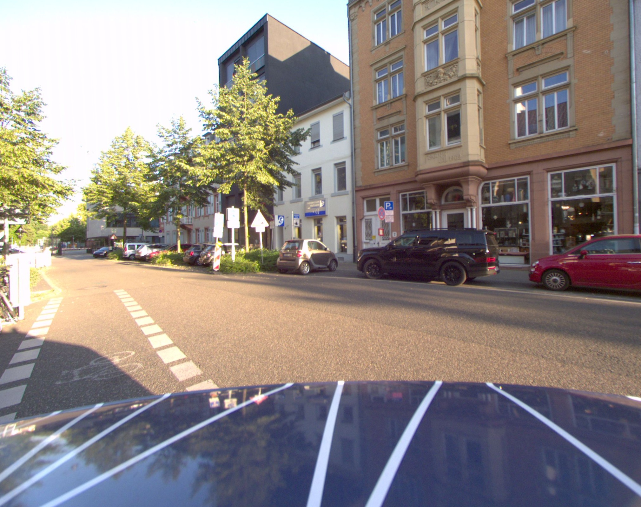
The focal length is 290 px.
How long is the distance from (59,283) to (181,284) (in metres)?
6.55

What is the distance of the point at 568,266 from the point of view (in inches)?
277

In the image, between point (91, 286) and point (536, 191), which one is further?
point (91, 286)

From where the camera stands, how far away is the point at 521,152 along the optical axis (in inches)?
426

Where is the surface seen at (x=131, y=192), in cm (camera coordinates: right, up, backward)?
(-2037, 670, -3278)

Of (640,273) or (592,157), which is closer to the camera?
(640,273)

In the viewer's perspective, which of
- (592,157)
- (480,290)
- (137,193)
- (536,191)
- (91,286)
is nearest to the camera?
(480,290)

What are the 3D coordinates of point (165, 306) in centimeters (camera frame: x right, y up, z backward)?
(-392, -132, -779)

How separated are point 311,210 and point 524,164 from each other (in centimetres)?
1265

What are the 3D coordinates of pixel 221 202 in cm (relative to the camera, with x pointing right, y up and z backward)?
(-990, 519, -2982)

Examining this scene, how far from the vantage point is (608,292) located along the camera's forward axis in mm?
6502

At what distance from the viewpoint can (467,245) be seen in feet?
31.0

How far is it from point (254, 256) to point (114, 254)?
26362 mm

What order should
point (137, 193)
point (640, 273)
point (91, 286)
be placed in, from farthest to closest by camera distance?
1. point (137, 193)
2. point (91, 286)
3. point (640, 273)

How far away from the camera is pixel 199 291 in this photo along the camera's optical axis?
962cm

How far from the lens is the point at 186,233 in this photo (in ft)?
121

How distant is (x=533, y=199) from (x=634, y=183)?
9.22 ft

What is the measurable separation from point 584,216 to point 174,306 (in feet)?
81.9

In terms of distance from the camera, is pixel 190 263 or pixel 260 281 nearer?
pixel 260 281

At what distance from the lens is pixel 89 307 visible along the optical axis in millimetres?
8169

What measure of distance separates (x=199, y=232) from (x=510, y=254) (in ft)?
105

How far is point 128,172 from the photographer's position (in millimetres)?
34395

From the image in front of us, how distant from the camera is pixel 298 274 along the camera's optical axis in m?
13.8
